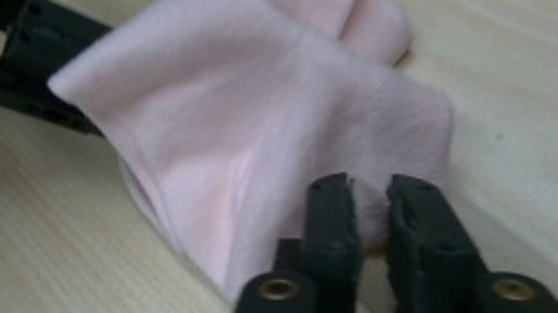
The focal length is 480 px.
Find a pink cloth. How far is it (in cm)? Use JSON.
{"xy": [245, 98], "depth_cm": 10.8}
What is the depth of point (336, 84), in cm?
8.9
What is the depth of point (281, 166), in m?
0.090
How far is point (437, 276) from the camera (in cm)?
7.1
